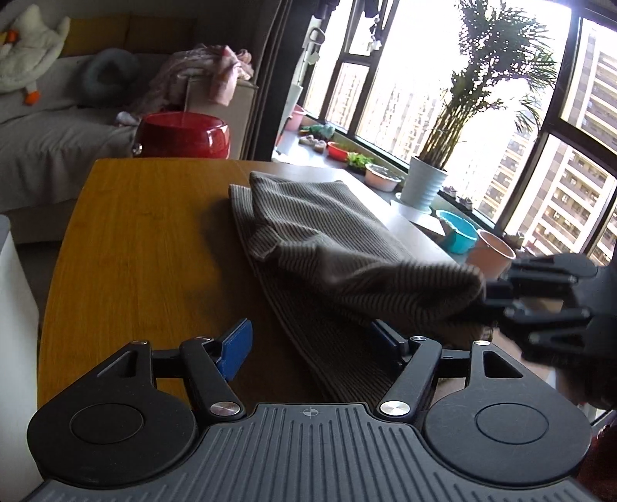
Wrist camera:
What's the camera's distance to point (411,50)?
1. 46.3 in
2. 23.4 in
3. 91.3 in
3
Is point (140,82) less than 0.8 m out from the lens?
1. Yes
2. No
2
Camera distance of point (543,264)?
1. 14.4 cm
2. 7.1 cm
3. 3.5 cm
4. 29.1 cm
1
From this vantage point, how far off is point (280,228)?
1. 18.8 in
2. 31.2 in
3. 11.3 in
3
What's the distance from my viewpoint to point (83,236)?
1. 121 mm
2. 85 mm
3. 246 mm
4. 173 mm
3
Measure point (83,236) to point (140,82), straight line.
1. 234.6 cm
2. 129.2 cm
2
